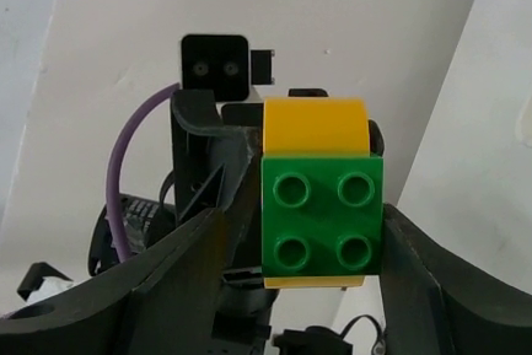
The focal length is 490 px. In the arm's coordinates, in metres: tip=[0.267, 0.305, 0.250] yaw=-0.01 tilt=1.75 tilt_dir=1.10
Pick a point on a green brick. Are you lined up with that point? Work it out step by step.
Green brick: pixel (323, 218)
Spot straight below the gripper: right of the picture
Error right in the picture: about 0.010 m (measured in the arm's xy plane; from this camera angle, the point appears left of the landing spot)
Error up in the picture: about -0.018 m
Picture right, in the arm's axes = (cos(yaw), sin(yaw)) = (cos(-0.01), sin(-0.01)) = (1.000, -0.010)
Picture up, in the arm's axes = (-sin(yaw), cos(yaw)) = (0.010, 1.000)
Move = error right * picture right + error up * picture up = 0.010 * (1.000, -0.010) + (-0.018) * (0.010, 1.000) = (0.010, -0.018) m
New position = tip + move = (0.267, 0.305) + (0.010, -0.018) = (0.277, 0.287) m
Distance to move = sqrt(0.010^2 + (-0.018)^2) = 0.021 m
Lined up (within 0.02 m)? 0.021 >= 0.02, so no
